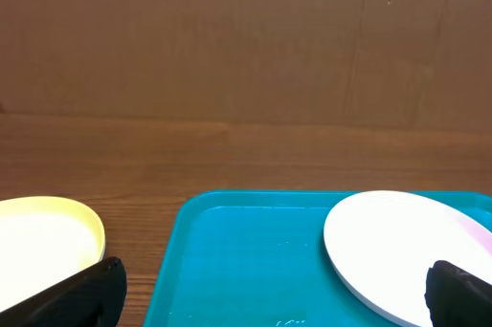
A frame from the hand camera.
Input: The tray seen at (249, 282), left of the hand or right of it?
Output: left
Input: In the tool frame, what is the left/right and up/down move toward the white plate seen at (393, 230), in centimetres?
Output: 13.2 right, then 15.0 down
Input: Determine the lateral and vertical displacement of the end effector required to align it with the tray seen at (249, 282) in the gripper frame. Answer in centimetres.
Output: 2.5 left, then 15.4 down
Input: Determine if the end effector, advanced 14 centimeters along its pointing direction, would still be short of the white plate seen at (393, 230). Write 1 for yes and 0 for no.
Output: 1
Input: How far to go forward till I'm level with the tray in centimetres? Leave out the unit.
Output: 14.0
